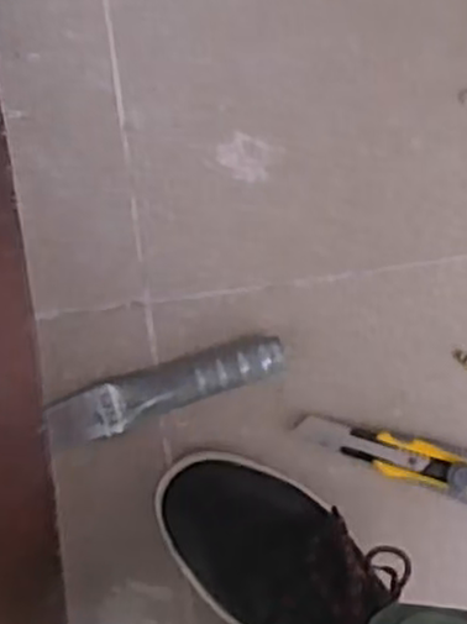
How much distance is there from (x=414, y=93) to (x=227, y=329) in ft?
0.719

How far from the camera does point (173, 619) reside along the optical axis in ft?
2.020

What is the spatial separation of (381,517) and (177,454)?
0.501 feet

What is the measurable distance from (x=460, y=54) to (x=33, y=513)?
1.433 feet

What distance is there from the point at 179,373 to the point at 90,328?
0.072 metres

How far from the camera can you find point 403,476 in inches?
24.17

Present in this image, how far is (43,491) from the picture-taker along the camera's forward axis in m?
0.518

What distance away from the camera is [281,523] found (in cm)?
57.3

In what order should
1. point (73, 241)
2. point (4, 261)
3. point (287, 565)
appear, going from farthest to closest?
point (73, 241) > point (287, 565) > point (4, 261)

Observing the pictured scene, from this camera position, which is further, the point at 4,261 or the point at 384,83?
the point at 384,83

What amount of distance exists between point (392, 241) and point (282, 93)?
13.4 cm

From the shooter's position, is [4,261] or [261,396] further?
[261,396]

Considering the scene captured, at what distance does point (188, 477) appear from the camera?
0.594 metres

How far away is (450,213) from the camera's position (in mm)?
636

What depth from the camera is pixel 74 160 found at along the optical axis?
0.622 metres

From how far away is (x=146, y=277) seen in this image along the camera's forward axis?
2.050ft

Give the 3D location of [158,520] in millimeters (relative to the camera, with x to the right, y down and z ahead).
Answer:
(-51, 143, 602)

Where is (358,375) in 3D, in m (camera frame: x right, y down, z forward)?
(0.089, 0.045, 0.626)

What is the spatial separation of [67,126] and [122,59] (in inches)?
2.49

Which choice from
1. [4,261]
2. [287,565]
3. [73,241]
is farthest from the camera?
[73,241]

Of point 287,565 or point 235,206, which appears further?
point 235,206

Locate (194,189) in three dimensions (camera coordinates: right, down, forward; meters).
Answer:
(-0.028, -0.088, 0.629)

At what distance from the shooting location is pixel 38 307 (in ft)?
2.003
